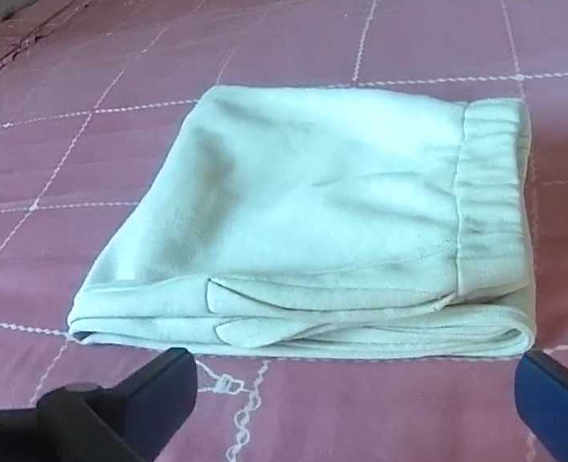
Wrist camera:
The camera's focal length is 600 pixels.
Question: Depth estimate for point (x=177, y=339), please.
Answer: Roughly 352 millimeters.

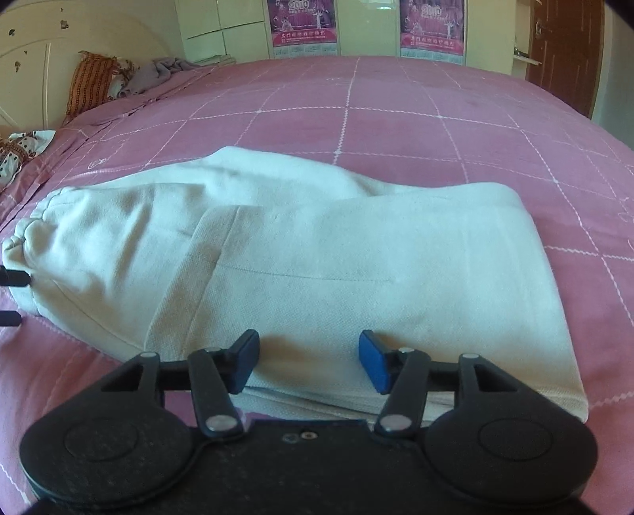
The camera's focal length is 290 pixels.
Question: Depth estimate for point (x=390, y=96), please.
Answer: Roughly 476 millimeters.

